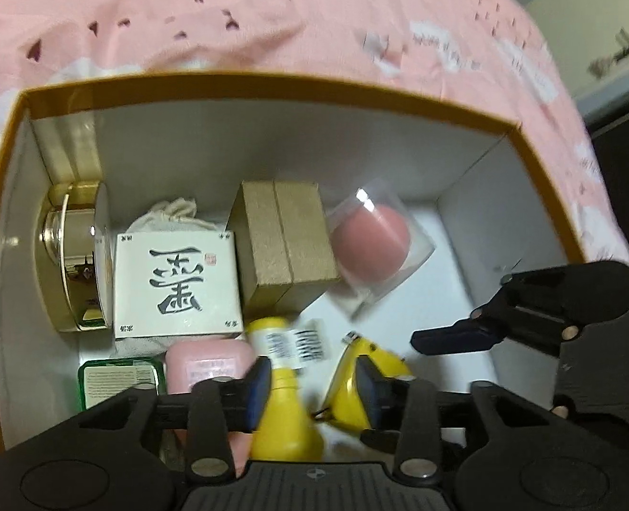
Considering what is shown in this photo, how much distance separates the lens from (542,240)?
21.5 cm

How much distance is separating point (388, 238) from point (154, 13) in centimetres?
26.5

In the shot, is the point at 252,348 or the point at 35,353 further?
the point at 252,348

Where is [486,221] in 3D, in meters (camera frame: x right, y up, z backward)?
(0.137, 0.029, -0.261)

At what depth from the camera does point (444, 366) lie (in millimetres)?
247

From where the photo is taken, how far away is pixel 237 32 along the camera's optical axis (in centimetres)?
21.1

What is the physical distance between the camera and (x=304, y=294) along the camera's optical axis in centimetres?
18.1

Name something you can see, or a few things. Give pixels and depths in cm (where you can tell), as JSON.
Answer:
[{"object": "yellow bottle", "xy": [283, 390], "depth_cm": 17.3}, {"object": "gold-rimmed white box", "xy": [266, 81], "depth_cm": 14.8}, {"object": "green tin", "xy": [119, 381]}, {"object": "pink case", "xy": [209, 362], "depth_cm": 15.2}, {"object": "yellow tape measure", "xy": [345, 398], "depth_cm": 19.0}]

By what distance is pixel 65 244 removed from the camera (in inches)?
4.74

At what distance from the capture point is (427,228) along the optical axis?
0.29 m

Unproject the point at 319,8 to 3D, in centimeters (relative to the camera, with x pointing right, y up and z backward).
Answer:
(0.5, 27.8, -32.8)

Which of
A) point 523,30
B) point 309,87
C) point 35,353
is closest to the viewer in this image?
point 35,353

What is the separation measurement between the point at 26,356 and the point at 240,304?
0.382 ft

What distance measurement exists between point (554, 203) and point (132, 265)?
264mm

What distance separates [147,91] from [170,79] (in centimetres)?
1.1

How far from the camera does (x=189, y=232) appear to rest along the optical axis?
0.613 feet

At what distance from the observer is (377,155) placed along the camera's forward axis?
0.730 feet
